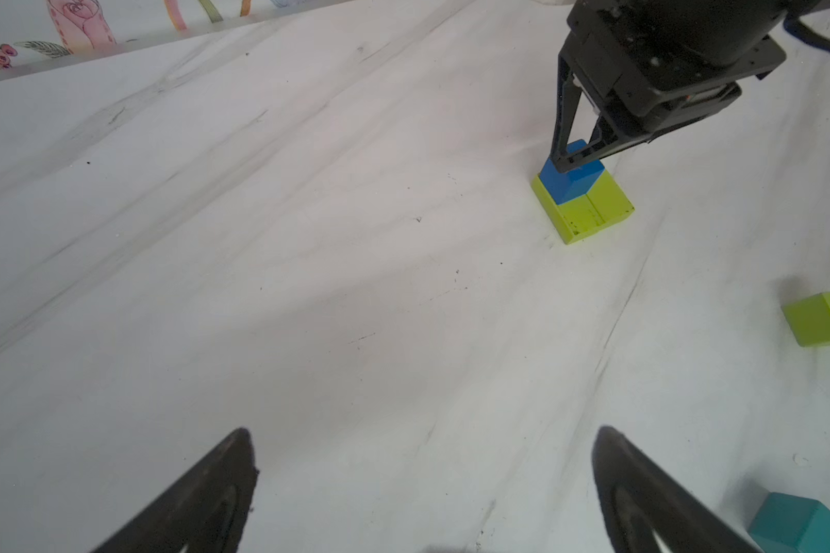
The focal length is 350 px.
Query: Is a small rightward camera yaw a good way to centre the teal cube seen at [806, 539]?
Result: Yes
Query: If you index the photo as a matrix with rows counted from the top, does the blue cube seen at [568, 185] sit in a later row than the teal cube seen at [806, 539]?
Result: No
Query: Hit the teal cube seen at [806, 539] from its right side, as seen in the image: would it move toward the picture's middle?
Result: Yes
